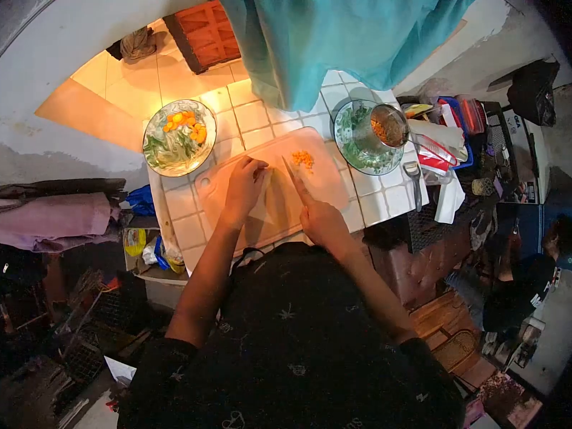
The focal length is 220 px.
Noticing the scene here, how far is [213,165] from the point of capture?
0.53 metres

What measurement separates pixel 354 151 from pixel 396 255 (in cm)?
78.3

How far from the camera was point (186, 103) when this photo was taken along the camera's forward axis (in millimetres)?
491

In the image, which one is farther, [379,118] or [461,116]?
[461,116]

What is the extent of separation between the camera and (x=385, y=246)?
1.15m

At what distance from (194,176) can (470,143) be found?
44.40 inches

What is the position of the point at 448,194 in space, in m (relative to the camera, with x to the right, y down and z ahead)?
(0.661, -0.076, 0.708)

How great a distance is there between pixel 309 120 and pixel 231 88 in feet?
0.78

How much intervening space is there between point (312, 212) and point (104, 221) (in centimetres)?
58.7

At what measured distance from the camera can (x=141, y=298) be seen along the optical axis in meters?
1.32

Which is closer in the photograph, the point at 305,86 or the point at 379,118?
the point at 305,86

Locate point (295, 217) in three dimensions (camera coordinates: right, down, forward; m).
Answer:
(0.024, 0.007, 0.549)

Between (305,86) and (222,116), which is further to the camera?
(222,116)

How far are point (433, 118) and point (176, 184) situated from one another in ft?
2.92

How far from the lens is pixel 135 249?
0.81 meters

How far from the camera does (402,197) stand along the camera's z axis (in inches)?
22.60

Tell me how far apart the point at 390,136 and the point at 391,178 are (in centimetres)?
11.9

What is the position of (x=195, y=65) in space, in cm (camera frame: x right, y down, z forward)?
(-65.6, -113.8, 127.5)

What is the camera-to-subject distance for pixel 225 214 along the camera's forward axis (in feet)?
1.49

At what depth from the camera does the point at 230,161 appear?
1.754 feet

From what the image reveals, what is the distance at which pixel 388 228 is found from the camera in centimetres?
111.0
